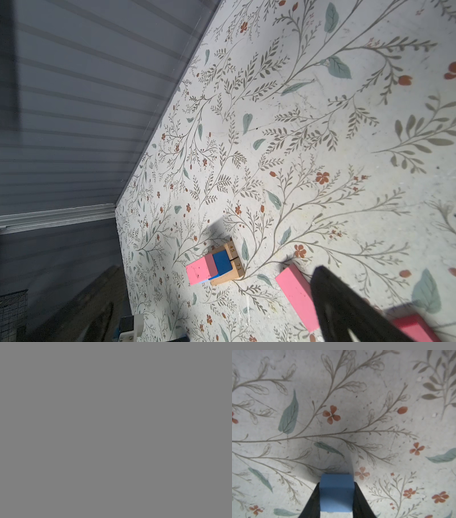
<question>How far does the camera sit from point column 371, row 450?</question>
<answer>9.1 cm.</answer>
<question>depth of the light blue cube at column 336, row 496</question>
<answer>8.2 cm.</answer>
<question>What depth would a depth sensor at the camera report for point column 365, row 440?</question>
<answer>8.8 cm.</answer>
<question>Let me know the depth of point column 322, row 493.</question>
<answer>8.0 cm.</answer>
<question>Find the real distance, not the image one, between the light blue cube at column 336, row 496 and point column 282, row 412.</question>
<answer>8.2 cm.</answer>
